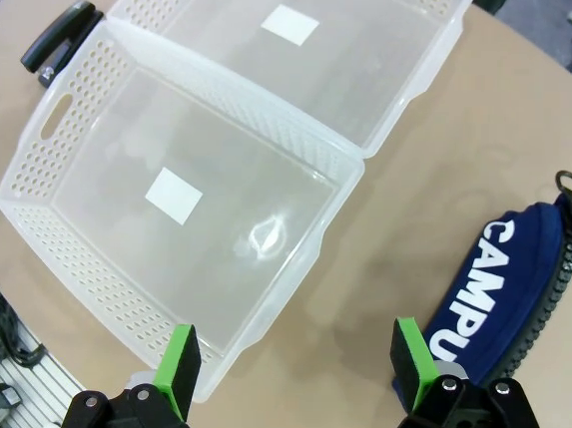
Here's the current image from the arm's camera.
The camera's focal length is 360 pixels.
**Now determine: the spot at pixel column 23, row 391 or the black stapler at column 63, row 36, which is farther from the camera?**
The farther one is the spot at pixel column 23, row 391.

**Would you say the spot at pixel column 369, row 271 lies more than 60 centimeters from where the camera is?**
no

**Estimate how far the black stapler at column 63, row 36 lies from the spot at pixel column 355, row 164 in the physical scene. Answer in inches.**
My estimate is 14.9 inches.

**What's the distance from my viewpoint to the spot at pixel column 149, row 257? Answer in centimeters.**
Approximately 32.9 centimeters.

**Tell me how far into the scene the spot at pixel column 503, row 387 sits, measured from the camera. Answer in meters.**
About 0.084 meters.

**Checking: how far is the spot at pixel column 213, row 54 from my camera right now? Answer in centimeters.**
I'd say 34.4 centimeters.

